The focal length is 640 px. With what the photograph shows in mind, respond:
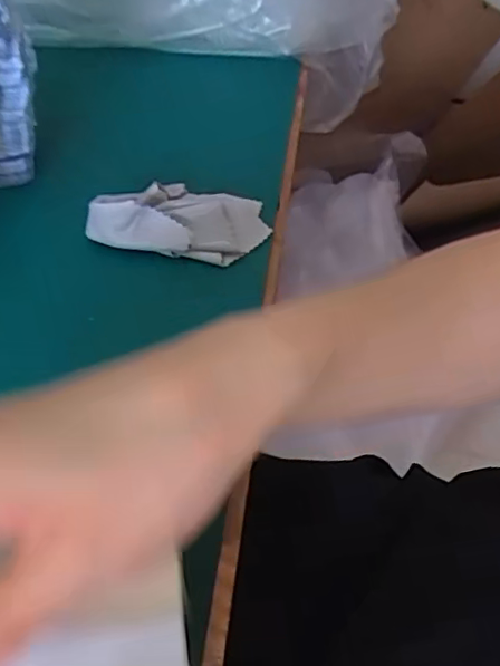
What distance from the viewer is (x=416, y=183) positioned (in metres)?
1.005

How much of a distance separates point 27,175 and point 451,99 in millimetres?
1024

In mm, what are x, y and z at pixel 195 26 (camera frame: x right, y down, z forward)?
(-41, -225, 497)

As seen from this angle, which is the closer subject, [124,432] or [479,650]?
[124,432]

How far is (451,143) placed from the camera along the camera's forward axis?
1137mm

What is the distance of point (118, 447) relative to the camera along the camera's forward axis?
0.164m

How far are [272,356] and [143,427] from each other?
1.76 inches

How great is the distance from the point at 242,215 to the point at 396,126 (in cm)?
93.1

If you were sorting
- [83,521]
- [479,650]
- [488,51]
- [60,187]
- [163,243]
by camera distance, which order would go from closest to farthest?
[83,521], [479,650], [163,243], [60,187], [488,51]

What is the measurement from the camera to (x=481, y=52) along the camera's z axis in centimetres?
117.2

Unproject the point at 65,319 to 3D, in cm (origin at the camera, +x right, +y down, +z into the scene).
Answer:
(-12.1, -0.8, 42.0)

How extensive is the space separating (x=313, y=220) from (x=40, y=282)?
667 mm

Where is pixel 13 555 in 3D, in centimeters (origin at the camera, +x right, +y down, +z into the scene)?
(-6.4, 6.1, 16.8)

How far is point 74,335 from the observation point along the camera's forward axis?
0.423m

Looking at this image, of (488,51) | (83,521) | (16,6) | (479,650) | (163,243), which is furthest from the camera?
(488,51)

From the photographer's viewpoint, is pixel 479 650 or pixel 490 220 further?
pixel 490 220

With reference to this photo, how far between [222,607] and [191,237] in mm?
196

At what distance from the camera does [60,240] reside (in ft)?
1.342

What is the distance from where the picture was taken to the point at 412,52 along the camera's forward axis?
3.479 ft

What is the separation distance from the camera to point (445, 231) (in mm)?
1281

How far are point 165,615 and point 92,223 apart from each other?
224 mm

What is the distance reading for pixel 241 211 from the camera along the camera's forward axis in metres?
0.377

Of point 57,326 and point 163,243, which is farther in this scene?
point 57,326
